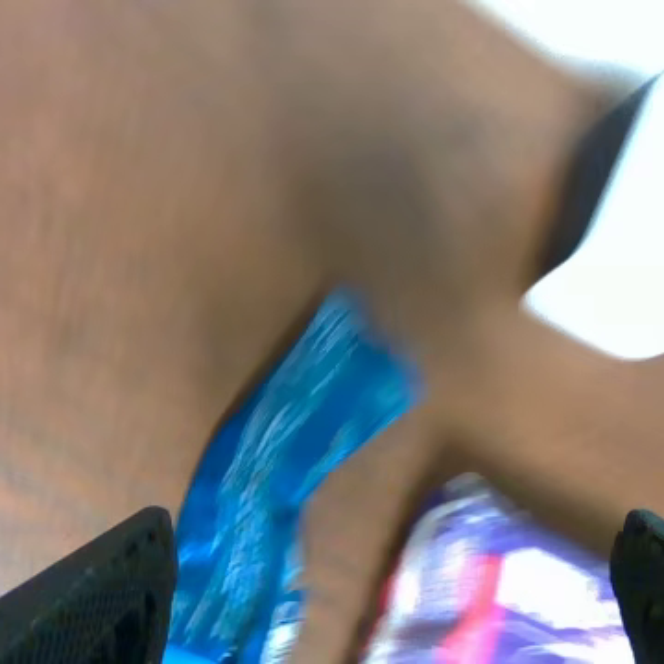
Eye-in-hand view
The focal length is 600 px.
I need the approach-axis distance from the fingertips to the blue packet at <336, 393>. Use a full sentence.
Along where the gripper points, the separation between its tips and the blue packet at <336, 393> is 16.7 cm.
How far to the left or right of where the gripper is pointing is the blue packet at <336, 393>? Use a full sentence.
The sideways correction needed to align the end effector with the blue packet at <336, 393> is 2.5 cm to the left.
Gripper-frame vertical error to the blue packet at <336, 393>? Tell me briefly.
Go 7.6 cm down.
